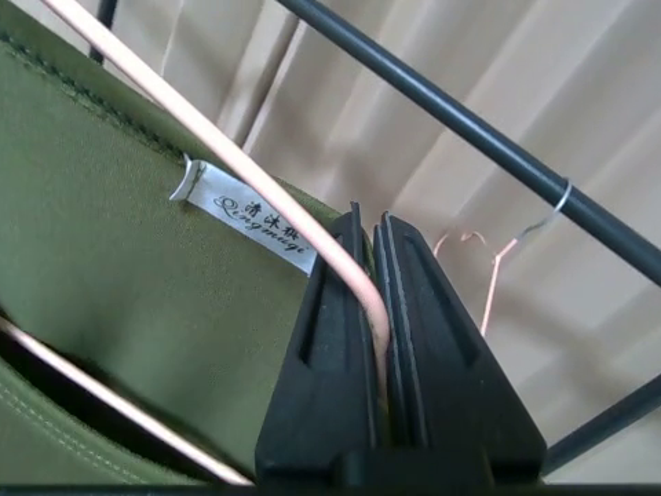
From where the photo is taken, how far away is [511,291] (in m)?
0.691

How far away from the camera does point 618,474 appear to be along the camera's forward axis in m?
0.741

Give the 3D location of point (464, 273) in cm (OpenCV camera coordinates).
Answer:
(22.0, 4.2, 71.9)

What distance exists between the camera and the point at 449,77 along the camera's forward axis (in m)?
0.594

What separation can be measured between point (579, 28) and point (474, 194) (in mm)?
246

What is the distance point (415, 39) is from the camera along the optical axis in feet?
1.988

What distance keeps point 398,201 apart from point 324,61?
0.790 feet

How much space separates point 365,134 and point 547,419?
57.3cm

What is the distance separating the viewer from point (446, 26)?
58.0 centimetres

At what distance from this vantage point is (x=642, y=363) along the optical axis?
0.649 meters

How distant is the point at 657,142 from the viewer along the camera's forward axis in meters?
0.531

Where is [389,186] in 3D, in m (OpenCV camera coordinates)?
(0.094, -0.097, 0.702)

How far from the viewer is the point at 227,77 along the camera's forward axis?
74.2 centimetres

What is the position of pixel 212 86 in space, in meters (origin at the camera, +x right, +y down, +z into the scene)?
(-0.196, -0.271, 0.746)

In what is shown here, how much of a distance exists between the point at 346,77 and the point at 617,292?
19.82 inches

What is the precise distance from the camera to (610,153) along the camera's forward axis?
0.558 m

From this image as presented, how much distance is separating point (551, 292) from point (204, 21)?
0.683 meters

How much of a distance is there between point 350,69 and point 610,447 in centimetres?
74.8
